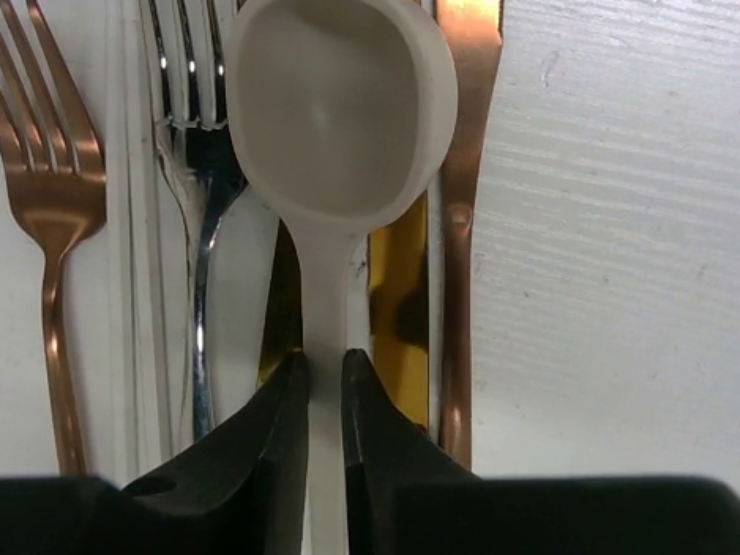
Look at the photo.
Between the surface at (264, 253) and the surface at (655, 10), the one closer to the camera is the surface at (655, 10).
From the viewpoint of this photo, the surface at (545, 327) is 16.1 cm away.
Of the surface at (269, 133) and the surface at (609, 308), nearest the camera position is the surface at (269, 133).
From the surface at (527, 410) to the surface at (264, 253) it is 8.2 cm.
The camera is separated from the surface at (527, 410) by 16.9 cm.
In this image, the depth of the surface at (122, 76) is roughly 14.5 cm.
